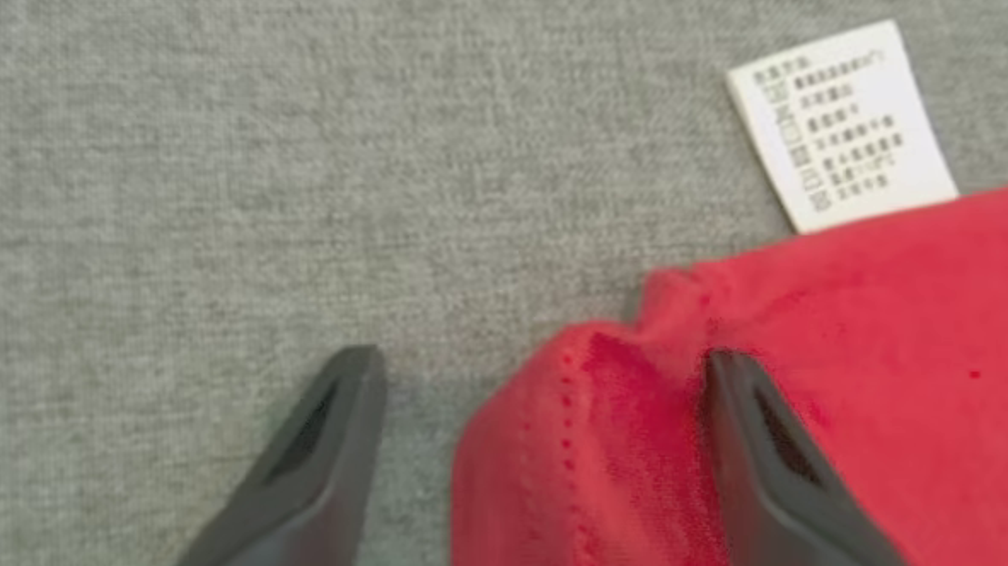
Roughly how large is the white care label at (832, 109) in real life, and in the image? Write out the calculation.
Physical size ≈ 2.5 cm
Endpoints: (808, 43), (871, 215)
Apparent size = sqrt((871 - 808)^2 + (215 - 43)^2) = 183 px
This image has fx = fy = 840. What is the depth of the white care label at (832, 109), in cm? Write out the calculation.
Depth = focal length * physical size / apparent size = 840 * 2.5 / 183 = 11.5 cm
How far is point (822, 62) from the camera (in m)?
0.115
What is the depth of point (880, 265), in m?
0.109
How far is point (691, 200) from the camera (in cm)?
10.8
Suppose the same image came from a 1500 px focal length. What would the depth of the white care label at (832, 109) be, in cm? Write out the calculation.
Depth = focal length * physical size / apparent size = 1500 * 2.5 / 183 = 20.5 cm
